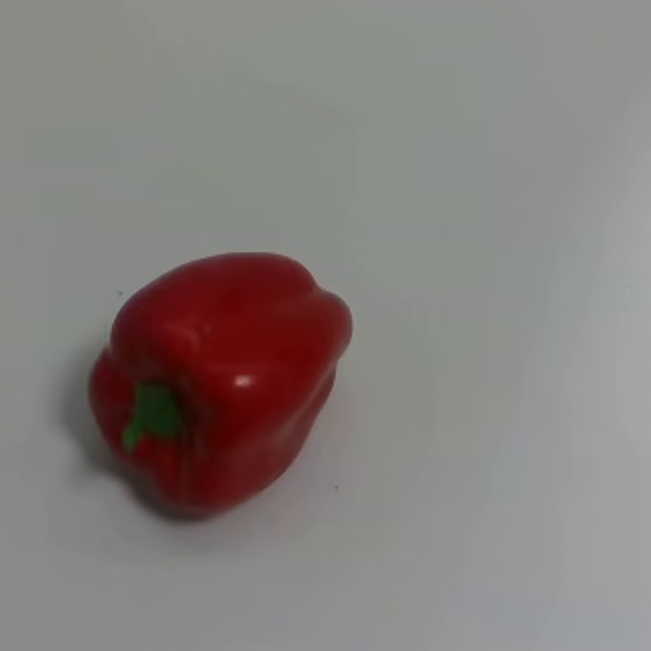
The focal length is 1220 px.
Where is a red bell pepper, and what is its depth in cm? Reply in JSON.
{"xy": [224, 383], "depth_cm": 36.7}
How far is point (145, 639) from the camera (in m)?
0.378
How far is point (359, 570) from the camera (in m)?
0.399
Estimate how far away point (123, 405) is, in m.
0.394
